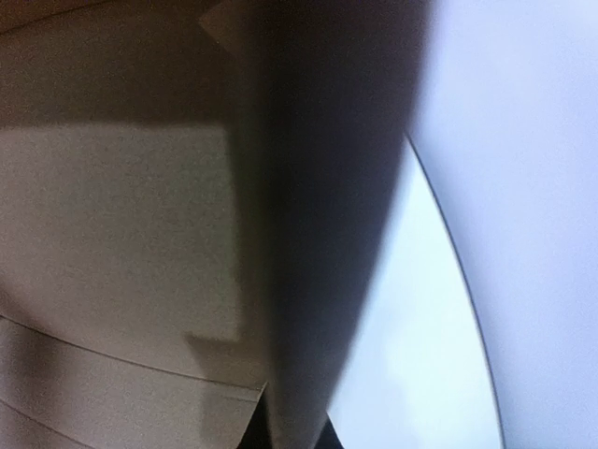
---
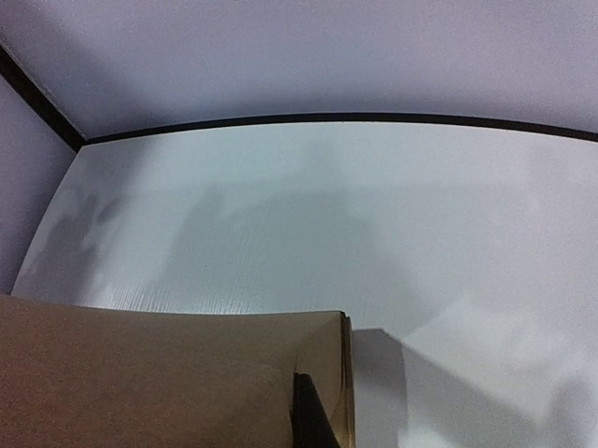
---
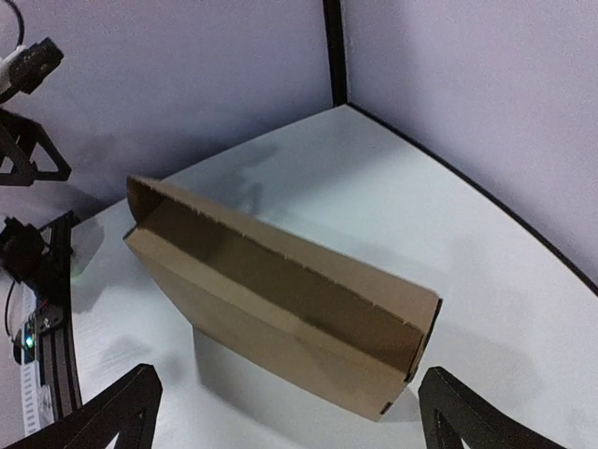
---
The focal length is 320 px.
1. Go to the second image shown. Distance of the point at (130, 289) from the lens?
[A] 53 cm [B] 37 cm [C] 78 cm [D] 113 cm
[B]
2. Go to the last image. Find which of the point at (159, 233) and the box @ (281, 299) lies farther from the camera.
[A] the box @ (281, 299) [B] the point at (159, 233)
[B]
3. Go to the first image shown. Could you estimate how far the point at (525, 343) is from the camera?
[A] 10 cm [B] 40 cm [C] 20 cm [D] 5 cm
[B]
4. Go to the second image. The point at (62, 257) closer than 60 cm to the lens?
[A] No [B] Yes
[B]
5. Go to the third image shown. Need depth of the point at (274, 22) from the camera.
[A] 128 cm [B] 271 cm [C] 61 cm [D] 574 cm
[C]
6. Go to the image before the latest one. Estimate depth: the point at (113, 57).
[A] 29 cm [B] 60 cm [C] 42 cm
[C]
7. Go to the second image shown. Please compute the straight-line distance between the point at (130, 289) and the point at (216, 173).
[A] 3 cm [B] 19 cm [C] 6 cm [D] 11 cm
[B]
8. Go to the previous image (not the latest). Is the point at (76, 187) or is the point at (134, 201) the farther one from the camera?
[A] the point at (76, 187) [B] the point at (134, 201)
[A]
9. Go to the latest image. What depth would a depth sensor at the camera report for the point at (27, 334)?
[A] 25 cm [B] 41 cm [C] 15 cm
[B]
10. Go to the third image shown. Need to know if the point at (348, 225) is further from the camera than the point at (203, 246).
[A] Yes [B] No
[A]
